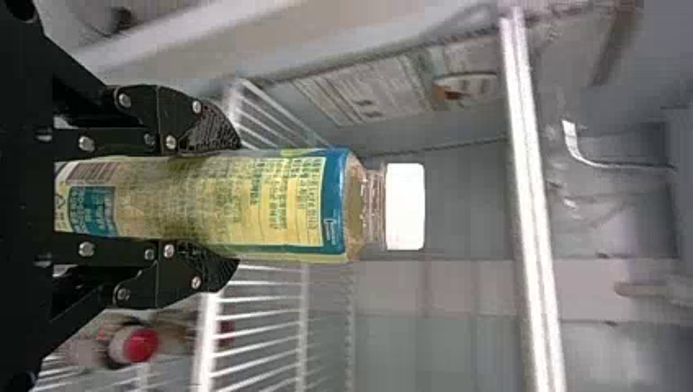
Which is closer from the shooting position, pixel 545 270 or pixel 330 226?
pixel 330 226

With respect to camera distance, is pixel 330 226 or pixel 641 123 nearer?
pixel 330 226

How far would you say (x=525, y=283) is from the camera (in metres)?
0.232

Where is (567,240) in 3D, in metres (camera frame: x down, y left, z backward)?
(0.068, -0.317, -0.518)

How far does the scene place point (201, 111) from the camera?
0.502ft

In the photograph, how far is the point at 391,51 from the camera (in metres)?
0.363

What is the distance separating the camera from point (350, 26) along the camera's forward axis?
0.329 m

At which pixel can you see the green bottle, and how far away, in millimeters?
(270, 201), 151 millimeters

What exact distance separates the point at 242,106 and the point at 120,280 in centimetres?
32.7

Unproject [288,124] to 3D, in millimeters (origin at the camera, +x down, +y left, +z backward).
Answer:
(-96, 88, -491)

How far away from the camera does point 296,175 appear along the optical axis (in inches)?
6.00

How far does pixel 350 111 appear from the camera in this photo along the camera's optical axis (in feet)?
1.618

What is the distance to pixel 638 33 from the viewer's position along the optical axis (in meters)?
0.332

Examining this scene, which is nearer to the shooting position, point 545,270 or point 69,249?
point 69,249

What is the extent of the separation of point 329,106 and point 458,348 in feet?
1.390

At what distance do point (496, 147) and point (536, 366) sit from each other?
0.434 metres

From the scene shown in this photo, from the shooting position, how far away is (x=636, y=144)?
0.501 metres
